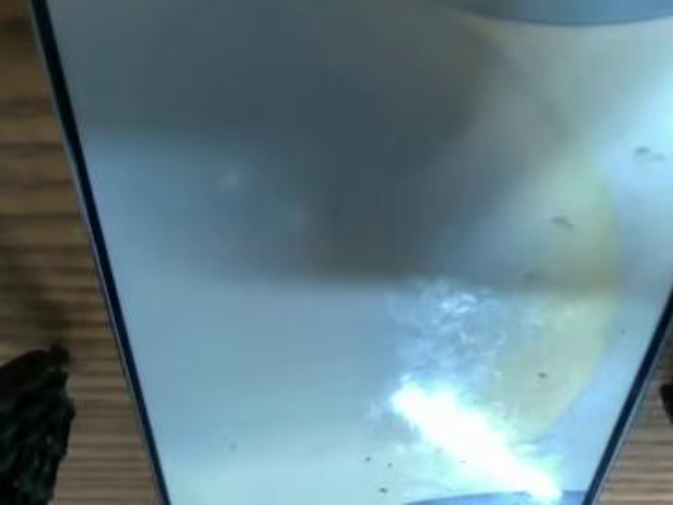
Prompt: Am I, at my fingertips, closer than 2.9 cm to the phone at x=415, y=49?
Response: No.

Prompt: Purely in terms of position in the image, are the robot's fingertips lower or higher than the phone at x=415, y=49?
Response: Lower.

